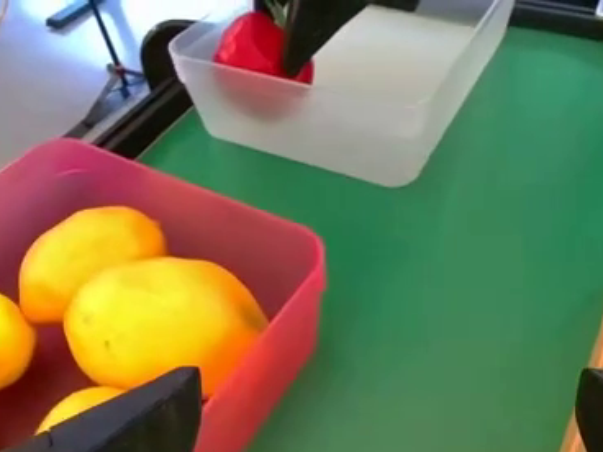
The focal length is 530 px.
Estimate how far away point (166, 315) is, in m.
0.227
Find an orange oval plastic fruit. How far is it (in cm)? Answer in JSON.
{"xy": [107, 236], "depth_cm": 27.1}
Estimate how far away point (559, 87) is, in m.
0.423
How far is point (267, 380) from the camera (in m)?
0.238
